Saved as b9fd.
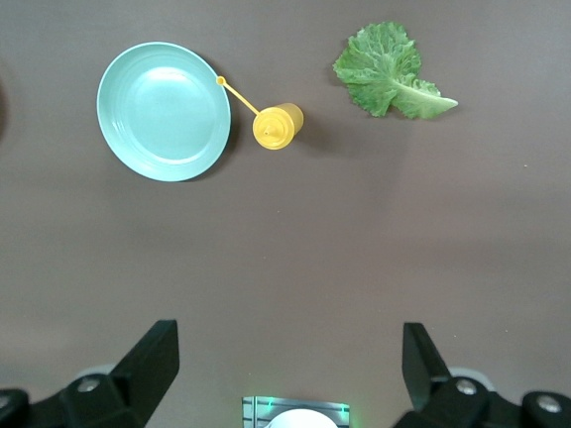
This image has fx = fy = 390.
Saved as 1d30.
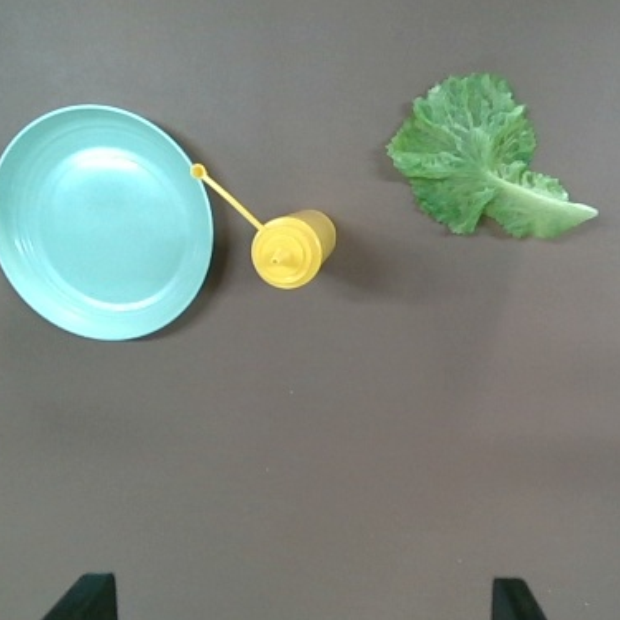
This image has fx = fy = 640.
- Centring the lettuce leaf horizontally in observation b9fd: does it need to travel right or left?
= left
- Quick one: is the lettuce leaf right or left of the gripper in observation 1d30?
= right
